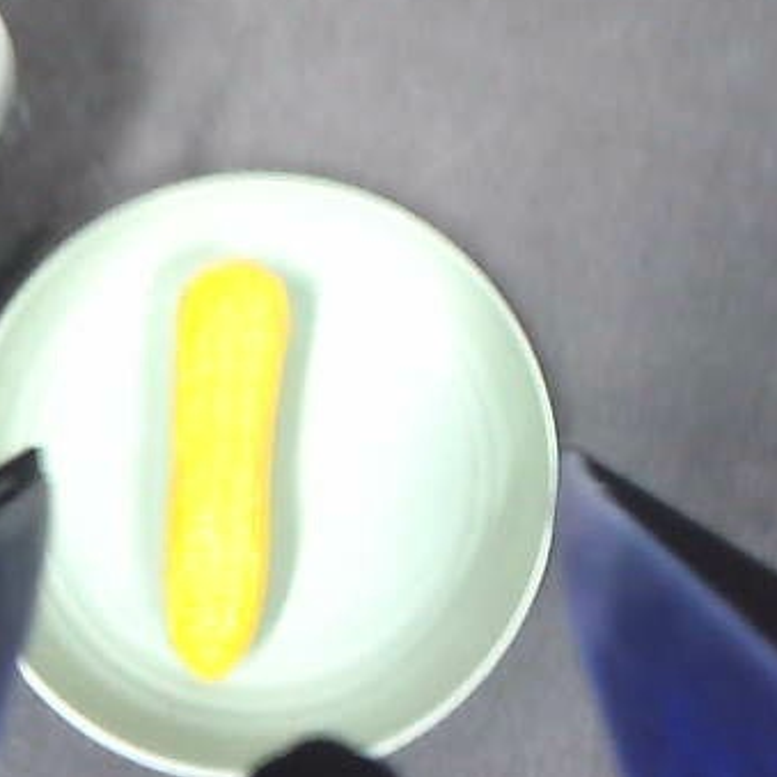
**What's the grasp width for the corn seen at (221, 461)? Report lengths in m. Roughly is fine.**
0.03 m.

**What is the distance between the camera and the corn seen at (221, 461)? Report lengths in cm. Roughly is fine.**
33 cm.

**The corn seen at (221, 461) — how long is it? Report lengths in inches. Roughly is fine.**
5 in.

